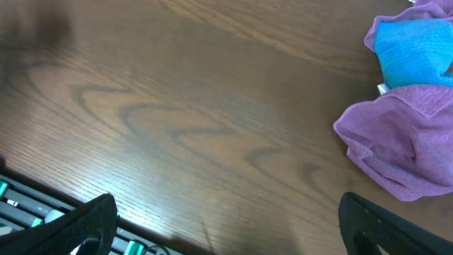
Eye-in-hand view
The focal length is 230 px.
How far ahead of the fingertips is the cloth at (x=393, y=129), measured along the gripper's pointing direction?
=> Roughly 26.7 centimeters ahead of the tips.
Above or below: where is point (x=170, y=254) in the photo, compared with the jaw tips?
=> Point (x=170, y=254) appears below the jaw tips in the photo.
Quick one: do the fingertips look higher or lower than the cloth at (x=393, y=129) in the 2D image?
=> In the 2D image, the fingertips appear lower than the cloth at (x=393, y=129).
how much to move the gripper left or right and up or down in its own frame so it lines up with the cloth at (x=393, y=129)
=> The gripper should go 27.6 centimeters right and 8.9 centimeters down.
